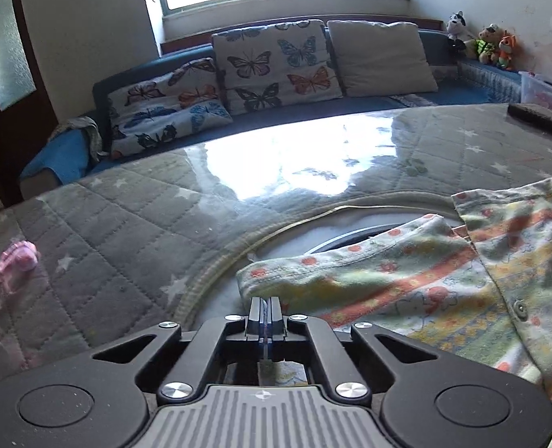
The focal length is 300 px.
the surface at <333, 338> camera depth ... 8.9 cm.
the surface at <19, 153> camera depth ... 163.7 cm.
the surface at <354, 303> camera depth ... 17.1 cm.
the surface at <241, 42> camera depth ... 134.1 cm.
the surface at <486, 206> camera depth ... 21.0 cm.
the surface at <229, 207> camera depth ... 26.1 cm.
